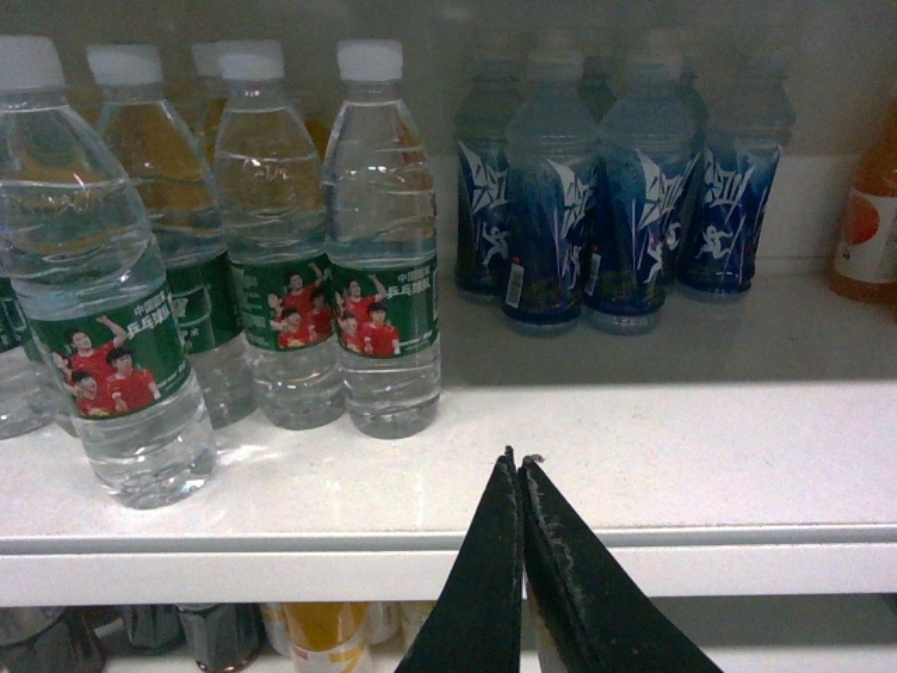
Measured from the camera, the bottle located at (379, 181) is 28.5 cm away.
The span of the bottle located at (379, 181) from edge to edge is 5.8 cm.
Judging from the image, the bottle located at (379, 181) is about 22.4 cm long.
